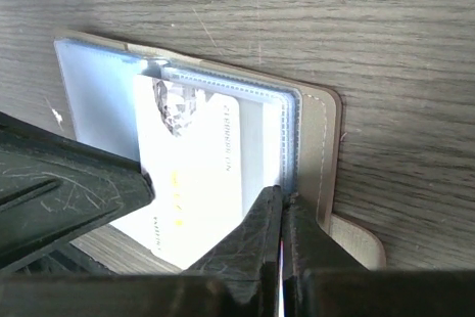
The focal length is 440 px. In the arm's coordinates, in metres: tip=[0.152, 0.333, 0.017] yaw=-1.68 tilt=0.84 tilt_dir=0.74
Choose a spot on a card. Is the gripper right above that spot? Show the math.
Card: at (191, 166)
Going straight down, the gripper lands at: (295, 194)
Error right in the picture ≈ -0.043 m
Error up in the picture ≈ 0.003 m
Picture right, in the arm's axes = (cos(yaw), sin(yaw)) = (cos(-1.68), sin(-1.68)) = (-0.109, -0.994)
Picture up, in the arm's axes = (-sin(yaw), cos(yaw)) = (0.994, -0.109)
Move = error right × picture right + error up × picture up = -0.043 × (-0.109, -0.994) + 0.003 × (0.994, -0.109) = (0.008, 0.042) m
Target = tip + move = (0.152, 0.333) + (0.008, 0.042) = (0.160, 0.375) m
Length of the move = √(0.008² + 0.042²) = 0.043 m
Lined up (within 0.02 m)? 0.043 ≥ 0.02, so no
